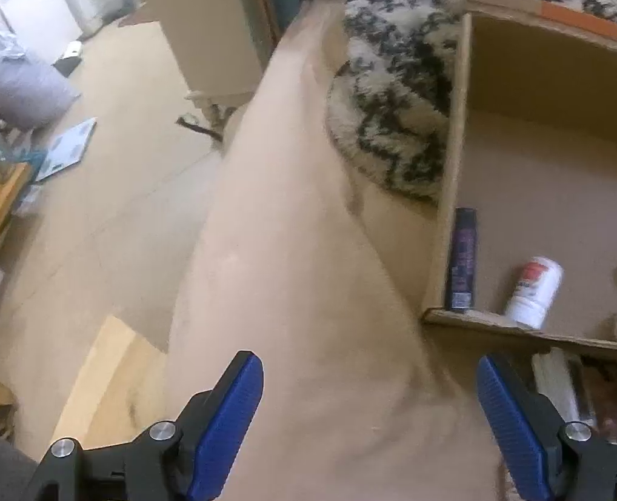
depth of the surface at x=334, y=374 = 0.227 m.
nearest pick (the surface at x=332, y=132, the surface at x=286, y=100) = The surface at x=332, y=132.
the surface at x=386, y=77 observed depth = 0.262 m.
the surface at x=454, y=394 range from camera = 0.205 m.
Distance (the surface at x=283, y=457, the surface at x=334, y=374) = 0.063 m.
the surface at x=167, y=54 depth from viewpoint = 1.442 m.
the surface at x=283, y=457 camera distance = 0.207 m.
